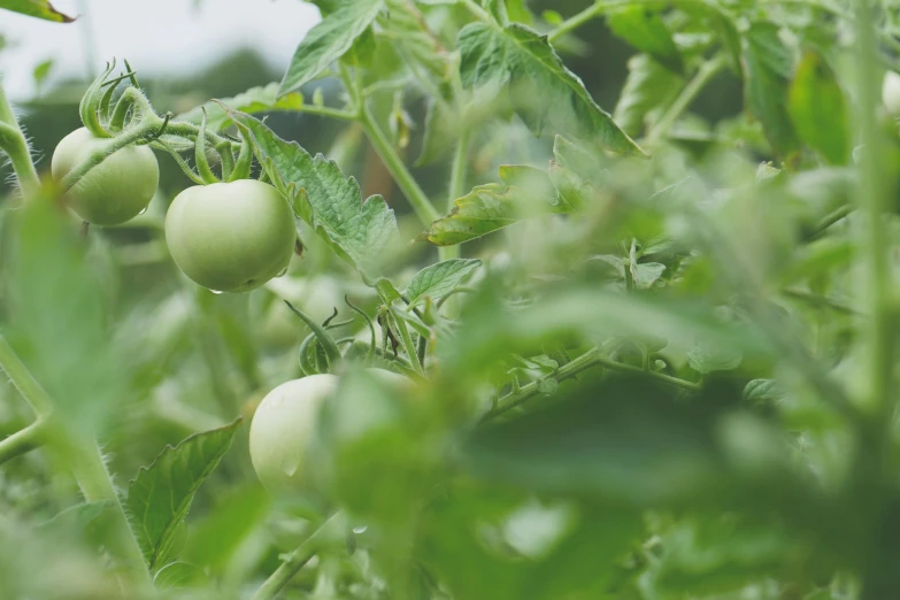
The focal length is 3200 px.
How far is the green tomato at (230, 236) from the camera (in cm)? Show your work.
Edge pixels: (165, 236), (297, 236)
Physical span ≈ 5.3 cm
Apparent span = 297 - 165 = 132 px
Distance = focal length × physical span / apparent span = 3200 × 5.3 / 132 = 128.5 cm
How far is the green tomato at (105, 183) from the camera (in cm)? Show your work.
Edge pixels: (51, 174), (159, 174)
Physical span ≈ 4.4 cm
Apparent span = 159 - 51 = 108 px
Distance = focal length × physical span / apparent span = 3200 × 4.4 / 108 = 130.4 cm
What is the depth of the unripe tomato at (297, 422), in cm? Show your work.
Edge pixels: (261, 483), (392, 371)
Physical span ≈ 6.8 cm
Apparent span = √((392 - 261)² + (483 - 371)²) = 172 px
Distance = focal length × physical span / apparent span = 3200 × 6.8 / 172 = 126.5 cm
